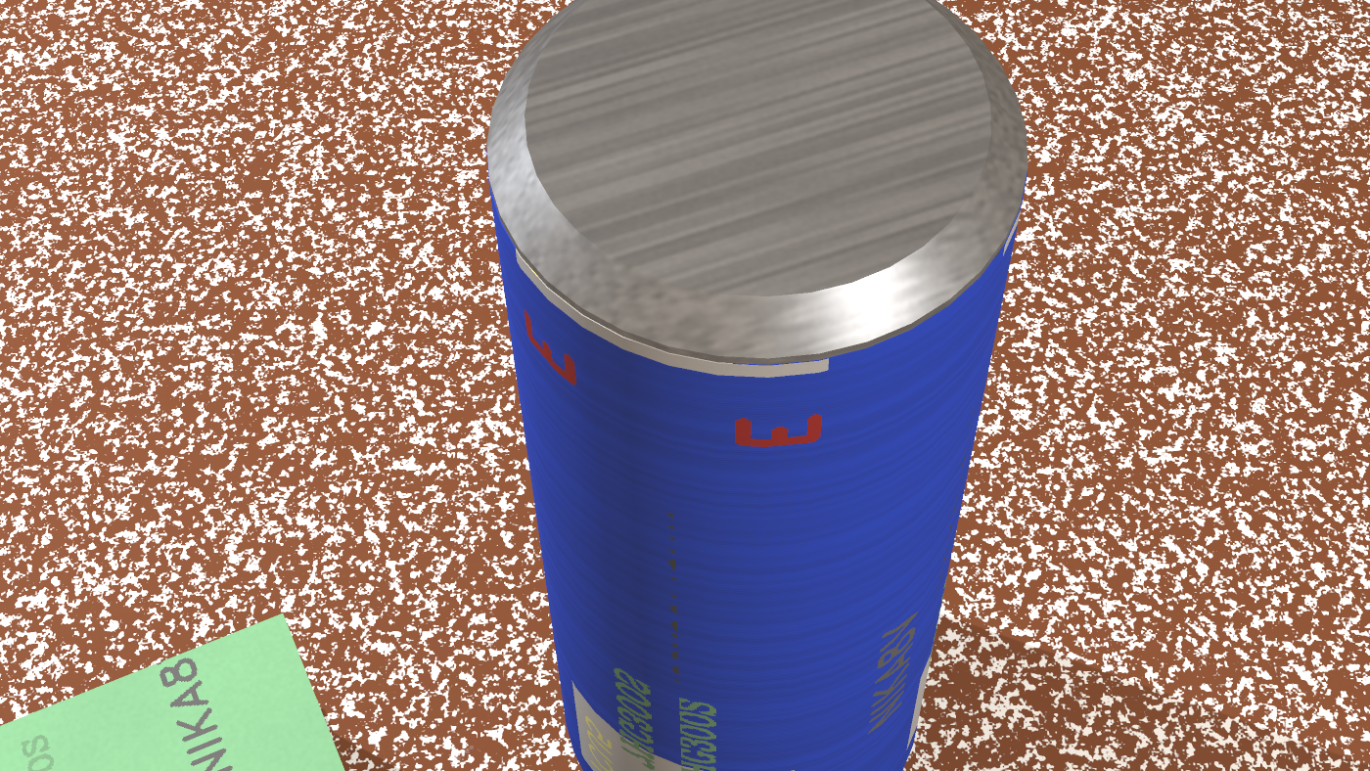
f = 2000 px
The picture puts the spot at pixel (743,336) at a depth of 7.1 inches.
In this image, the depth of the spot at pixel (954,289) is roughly 7.3 inches.
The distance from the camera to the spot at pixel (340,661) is 12.2 inches.
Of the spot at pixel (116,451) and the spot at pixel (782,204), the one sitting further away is the spot at pixel (116,451).
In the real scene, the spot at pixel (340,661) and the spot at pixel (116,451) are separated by 2.2 inches, point to point.
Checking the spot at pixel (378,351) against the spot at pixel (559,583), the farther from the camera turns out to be the spot at pixel (378,351).
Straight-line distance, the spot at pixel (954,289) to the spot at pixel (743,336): 0.8 inches.
